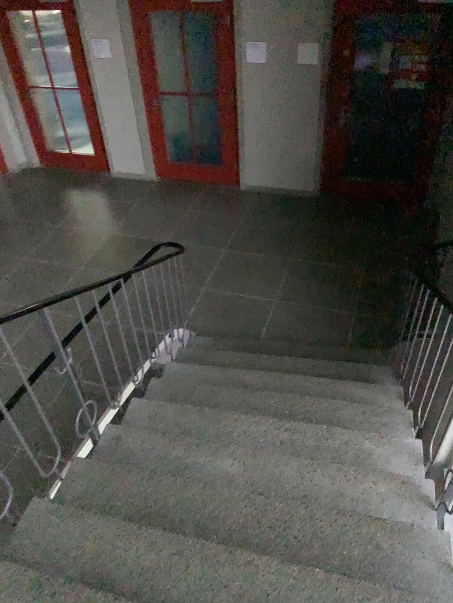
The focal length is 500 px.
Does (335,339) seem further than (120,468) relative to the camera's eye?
Yes

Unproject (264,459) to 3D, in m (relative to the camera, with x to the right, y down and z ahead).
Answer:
(0.19, 0.81, 2.45)

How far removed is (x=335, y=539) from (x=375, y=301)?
302 centimetres

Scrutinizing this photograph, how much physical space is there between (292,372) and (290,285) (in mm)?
1538

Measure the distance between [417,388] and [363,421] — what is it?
1.54 ft

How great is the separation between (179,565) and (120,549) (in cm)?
23

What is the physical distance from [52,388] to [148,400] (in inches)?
23.9

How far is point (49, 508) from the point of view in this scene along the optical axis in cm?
195

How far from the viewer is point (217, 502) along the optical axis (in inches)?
83.0

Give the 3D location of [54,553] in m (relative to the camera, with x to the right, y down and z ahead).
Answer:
(-0.61, 0.92, 1.77)

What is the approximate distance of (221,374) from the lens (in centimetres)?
348

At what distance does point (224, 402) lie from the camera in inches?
120

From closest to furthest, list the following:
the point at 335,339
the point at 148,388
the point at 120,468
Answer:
the point at 120,468 → the point at 148,388 → the point at 335,339

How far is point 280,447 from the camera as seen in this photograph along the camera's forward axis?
256cm

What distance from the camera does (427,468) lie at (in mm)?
2418

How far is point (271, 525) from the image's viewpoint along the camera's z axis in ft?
6.57

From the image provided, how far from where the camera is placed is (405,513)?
2.10 m

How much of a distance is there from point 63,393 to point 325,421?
5.03 ft

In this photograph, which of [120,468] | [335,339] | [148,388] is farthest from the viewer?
[335,339]

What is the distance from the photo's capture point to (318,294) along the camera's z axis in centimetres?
479

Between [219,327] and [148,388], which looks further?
[219,327]

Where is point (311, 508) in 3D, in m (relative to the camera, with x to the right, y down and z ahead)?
(0.36, 0.90, 2.11)
